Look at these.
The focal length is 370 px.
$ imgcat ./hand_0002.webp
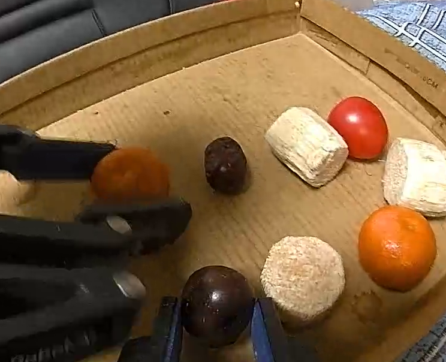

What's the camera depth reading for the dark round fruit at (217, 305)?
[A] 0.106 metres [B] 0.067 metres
A

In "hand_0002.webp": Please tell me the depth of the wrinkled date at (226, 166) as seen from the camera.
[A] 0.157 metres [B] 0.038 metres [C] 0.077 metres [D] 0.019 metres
A

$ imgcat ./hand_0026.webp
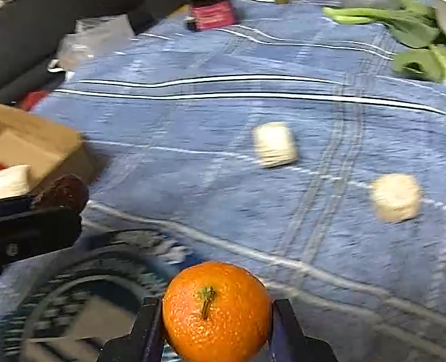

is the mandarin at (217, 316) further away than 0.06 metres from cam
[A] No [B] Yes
B

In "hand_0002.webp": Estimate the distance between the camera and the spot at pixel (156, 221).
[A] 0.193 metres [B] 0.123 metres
B

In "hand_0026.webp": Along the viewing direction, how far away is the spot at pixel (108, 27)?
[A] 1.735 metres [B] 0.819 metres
B

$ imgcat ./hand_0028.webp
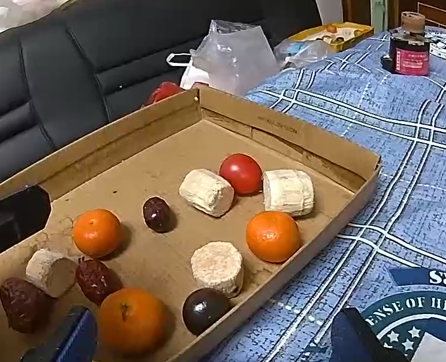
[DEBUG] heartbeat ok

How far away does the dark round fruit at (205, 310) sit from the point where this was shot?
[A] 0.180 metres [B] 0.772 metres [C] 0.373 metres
A

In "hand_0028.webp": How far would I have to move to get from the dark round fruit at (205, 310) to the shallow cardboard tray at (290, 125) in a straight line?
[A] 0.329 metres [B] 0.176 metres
B

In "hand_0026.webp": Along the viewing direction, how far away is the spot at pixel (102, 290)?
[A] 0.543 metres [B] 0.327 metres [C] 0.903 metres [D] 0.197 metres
D

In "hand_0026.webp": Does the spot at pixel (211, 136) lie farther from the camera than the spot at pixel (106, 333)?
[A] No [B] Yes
B

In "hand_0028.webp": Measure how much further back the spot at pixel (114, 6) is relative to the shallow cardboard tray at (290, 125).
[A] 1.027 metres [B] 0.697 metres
B

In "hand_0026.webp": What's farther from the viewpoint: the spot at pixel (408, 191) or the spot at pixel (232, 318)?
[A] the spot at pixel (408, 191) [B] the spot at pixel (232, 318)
A

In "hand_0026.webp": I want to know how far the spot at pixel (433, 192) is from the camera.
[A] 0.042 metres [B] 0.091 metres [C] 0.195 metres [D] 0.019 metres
C

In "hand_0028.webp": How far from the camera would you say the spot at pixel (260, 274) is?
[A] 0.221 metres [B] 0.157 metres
A

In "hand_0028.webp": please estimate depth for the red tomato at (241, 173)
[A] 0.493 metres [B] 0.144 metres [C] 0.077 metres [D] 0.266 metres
D

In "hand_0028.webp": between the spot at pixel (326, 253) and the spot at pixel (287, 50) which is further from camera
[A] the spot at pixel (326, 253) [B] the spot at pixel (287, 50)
B

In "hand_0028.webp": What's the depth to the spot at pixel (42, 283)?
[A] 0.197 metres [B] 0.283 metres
A

